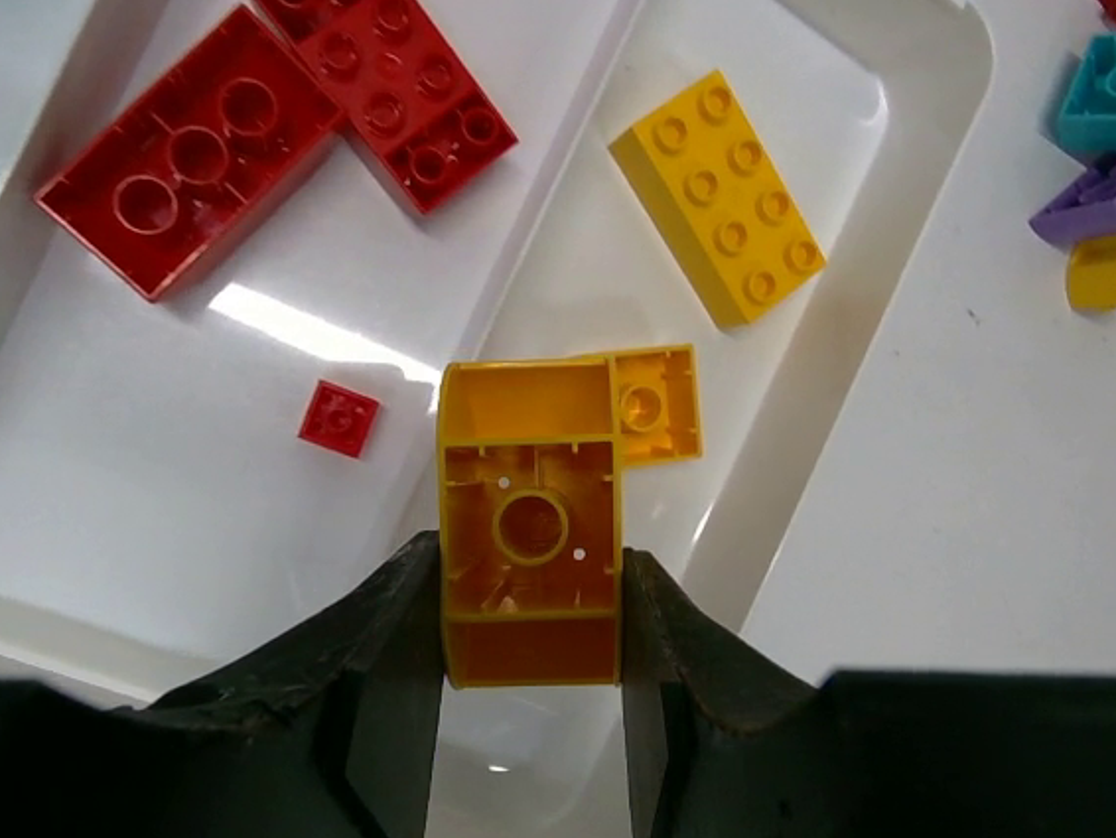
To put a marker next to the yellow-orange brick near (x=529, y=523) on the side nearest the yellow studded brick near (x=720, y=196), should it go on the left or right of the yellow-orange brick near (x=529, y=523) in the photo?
right
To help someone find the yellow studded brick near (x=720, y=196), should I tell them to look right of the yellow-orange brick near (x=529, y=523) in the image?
yes
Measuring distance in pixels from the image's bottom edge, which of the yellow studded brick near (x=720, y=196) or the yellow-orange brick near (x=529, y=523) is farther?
the yellow studded brick
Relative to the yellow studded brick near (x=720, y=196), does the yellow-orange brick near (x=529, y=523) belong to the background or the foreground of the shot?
the foreground
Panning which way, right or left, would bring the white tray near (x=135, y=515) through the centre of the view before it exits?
left
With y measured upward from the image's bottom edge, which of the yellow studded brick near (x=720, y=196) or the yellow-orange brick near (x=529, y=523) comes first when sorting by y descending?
the yellow studded brick
